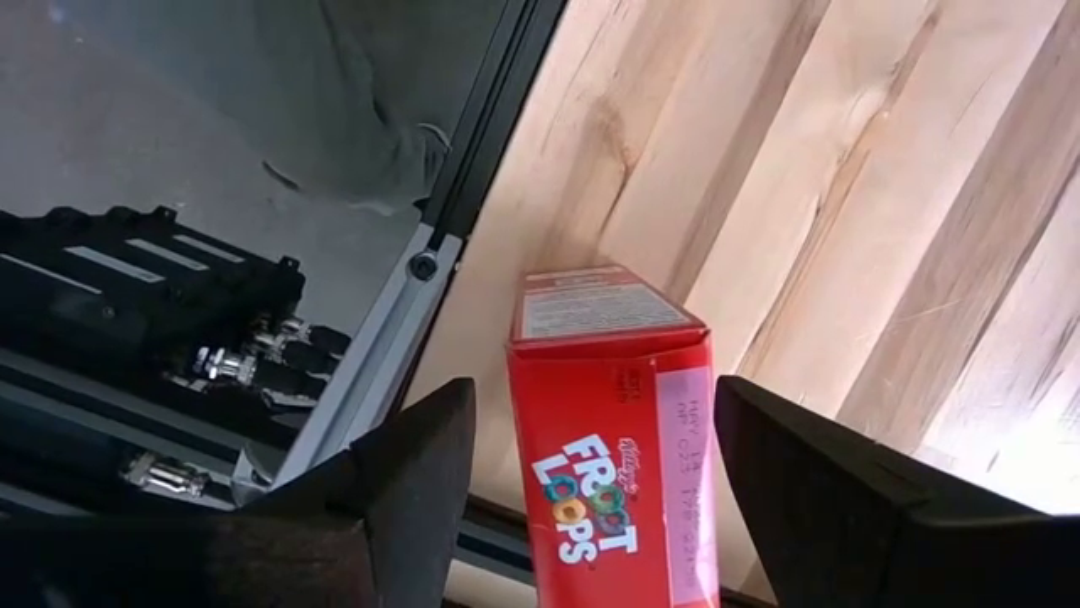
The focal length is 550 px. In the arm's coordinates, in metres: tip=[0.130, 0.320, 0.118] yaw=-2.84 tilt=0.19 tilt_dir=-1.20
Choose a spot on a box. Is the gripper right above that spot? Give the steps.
Box: pixel (610, 347)
Where the gripper would land: (600, 391)
Error right in the image ≈ 0.003 m
Error up in the image ≈ 0.009 m
Image right, in the arm's axes = (cos(yaw), sin(yaw)) = (cos(-2.84), sin(-2.84)) = (-0.955, -0.297)
Image up, in the arm's axes = (-sin(yaw), cos(yaw)) = (0.297, -0.955)
Move = error right × image right + error up × image up = 0.003 × (-0.955, -0.297) + 0.009 × (0.297, -0.955) = (0.000, -0.009) m
New position = tip + move = (0.130, 0.320) + (0.000, -0.009) = (0.130, 0.311) m
Distance to move = √(0.000² + (-0.009)²) = 0.009 m
Lined up (within 0.02 m)? 0.009 < 0.02, so yes
